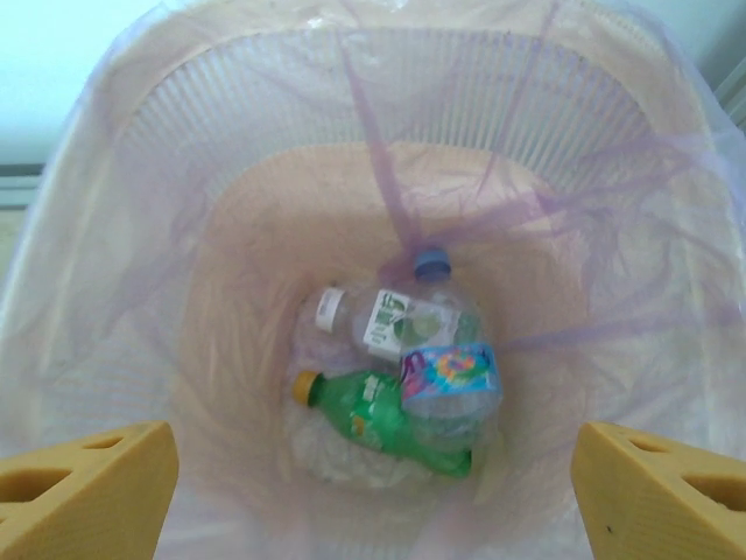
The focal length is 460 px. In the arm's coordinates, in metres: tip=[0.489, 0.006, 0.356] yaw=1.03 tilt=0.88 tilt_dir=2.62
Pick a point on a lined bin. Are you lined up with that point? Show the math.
Lined bin: at (175, 176)
Where the gripper would land if lowered straight down: (387, 468)
Gap right in the image ≈ -0.107 m
Gap up in the image ≈ 0.136 m
Image right, in the arm's axes = (cos(yaw), sin(yaw)) = (cos(1.03), sin(1.03)) = (0.515, 0.857)
Image up, in the arm's axes = (-sin(yaw), cos(yaw)) = (-0.857, 0.515)
Move = gap right × image right + gap up × image up = -0.107 × (0.515, 0.857) + 0.136 × (-0.857, 0.515) = (-0.172, -0.022) m
Goal = tip + move = (0.489, 0.006) + (-0.172, -0.022) = (0.317, -0.016) m
Length of the move = √((-0.172)² + (-0.022)²) = 0.173 m
Lined up (within 0.02 m)? 0.173 ≥ 0.02, so no
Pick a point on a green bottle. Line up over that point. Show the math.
Green bottle: at (391, 426)
Where the gripper would land if lowered straight down: (387, 468)
Gap right in the image ≈ 0.003 m
Gap up in the image ≈ 0.030 m
Image right, in the arm's axes = (cos(yaw), sin(yaw)) = (cos(1.03), sin(1.03)) = (0.515, 0.857)
Image up, in the arm's axes = (-sin(yaw), cos(yaw)) = (-0.857, 0.515)
Move = gap right × image right + gap up × image up = 0.003 × (0.515, 0.857) + 0.030 × (-0.857, 0.515) = (-0.024, 0.018) m
Goal = tip + move = (0.489, 0.006) + (-0.024, 0.018) = (0.465, 0.024) m
Length of the move = √((-0.024)² + 0.018²) = 0.030 m
Already lined up (within 0.02 m)? 0.030 ≥ 0.02, so no
